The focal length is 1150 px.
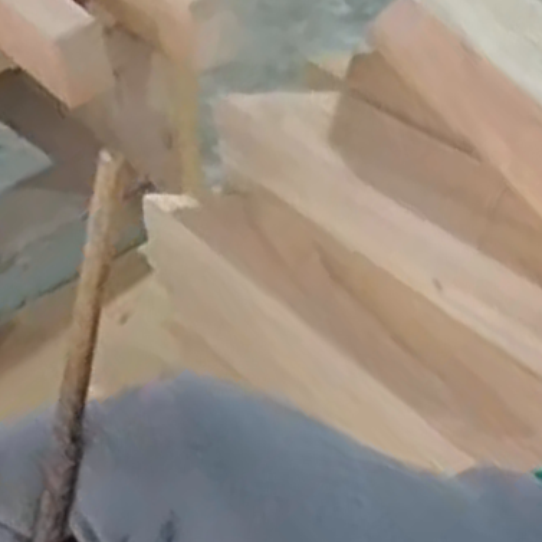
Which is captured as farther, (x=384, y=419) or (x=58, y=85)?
(x=58, y=85)

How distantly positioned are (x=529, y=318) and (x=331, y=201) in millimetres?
131

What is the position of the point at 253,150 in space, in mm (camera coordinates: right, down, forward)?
(-10, -69, 660)

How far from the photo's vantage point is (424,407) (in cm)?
55.7

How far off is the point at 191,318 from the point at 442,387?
192mm

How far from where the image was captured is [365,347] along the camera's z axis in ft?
1.909

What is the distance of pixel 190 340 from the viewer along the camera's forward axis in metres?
0.713

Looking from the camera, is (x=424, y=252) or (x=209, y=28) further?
(x=209, y=28)

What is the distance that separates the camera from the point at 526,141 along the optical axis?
0.564 metres

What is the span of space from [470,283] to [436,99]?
11.6cm

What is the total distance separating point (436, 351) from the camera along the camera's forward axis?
584 millimetres

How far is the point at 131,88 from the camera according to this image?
96.5 centimetres

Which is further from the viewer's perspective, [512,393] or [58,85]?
[58,85]

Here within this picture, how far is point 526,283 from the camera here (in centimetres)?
53.9

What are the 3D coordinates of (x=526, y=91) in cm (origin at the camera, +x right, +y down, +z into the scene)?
(12.4, -8.7, 55.9)

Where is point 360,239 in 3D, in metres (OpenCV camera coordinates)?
(0.048, -0.017, 0.621)

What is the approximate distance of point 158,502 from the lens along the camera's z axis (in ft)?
0.640

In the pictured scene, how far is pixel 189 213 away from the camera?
0.660m

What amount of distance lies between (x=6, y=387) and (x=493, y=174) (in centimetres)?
48.3

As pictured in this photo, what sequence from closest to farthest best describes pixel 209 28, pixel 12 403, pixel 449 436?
1. pixel 449 436
2. pixel 209 28
3. pixel 12 403

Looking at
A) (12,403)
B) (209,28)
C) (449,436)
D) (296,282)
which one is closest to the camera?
(449,436)

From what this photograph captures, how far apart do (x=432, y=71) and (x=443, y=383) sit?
0.575 feet

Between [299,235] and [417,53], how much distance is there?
0.391 ft
